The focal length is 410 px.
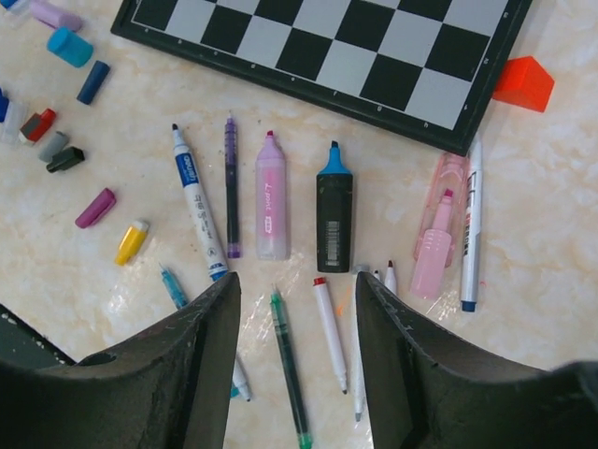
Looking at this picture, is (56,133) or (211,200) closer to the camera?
(211,200)

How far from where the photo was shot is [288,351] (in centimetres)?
30.5

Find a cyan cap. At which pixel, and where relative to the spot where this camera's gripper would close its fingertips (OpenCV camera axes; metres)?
[69,46], offset (-0.205, -0.180, 0.214)

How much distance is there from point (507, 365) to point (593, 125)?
28.3cm

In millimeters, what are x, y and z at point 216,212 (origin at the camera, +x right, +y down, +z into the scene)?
(-68, -10, 337)

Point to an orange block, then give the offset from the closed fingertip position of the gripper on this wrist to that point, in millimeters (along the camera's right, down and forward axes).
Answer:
[523,82], offset (153, -118, 121)

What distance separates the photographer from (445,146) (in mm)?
281

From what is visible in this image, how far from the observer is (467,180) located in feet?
0.940

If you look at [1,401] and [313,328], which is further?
[313,328]

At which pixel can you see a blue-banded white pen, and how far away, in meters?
(196, 206), 0.327 meters

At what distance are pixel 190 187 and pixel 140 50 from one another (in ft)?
0.484

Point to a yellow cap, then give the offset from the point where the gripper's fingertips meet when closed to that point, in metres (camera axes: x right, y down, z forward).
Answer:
(131, 241), offset (-0.141, -0.007, 0.194)

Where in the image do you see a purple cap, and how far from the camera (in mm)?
(95, 207), 355 mm

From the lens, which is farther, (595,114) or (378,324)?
(595,114)

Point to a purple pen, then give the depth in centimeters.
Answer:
(232, 187), 32.9 centimeters

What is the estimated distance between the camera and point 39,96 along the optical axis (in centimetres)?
39.4

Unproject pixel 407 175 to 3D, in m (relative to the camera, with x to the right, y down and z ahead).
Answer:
(0.082, -0.037, 0.303)

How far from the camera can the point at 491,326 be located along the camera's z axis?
27.9cm

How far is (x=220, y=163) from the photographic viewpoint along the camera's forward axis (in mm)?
341

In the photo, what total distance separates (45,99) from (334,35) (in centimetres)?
28.5

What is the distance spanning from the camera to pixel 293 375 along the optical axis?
0.301 m

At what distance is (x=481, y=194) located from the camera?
0.932ft

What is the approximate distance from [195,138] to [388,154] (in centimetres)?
16.3
